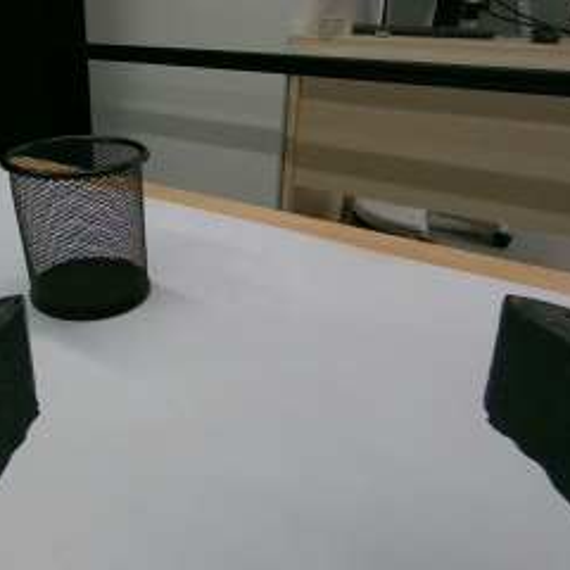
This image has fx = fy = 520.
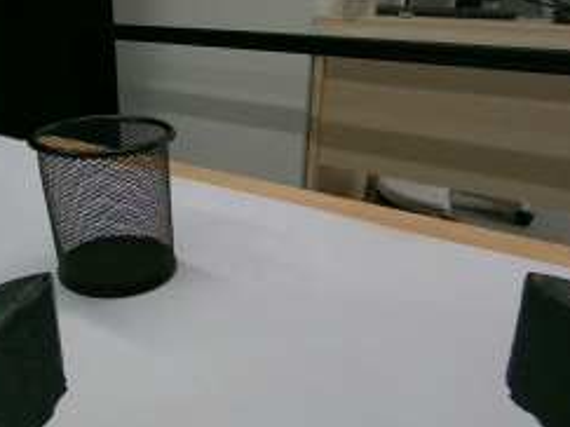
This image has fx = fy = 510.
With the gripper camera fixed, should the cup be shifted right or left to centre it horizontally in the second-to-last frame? Right.
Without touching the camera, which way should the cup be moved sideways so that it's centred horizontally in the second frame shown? Right.
